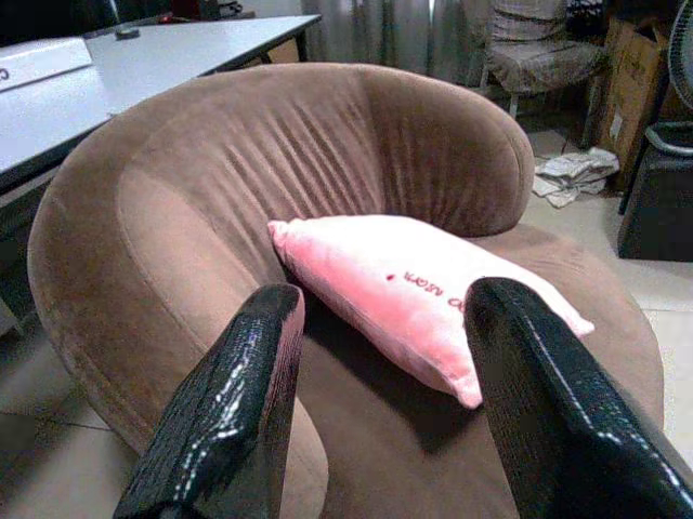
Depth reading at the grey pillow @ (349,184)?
I don't see any grey pillow in this image.
Is the pink pillow @ (416,289) less than 80 centimeters out from the lens? Answer yes or no.
yes
Which one's further back, point (583,164) or point (312,480)?
point (583,164)
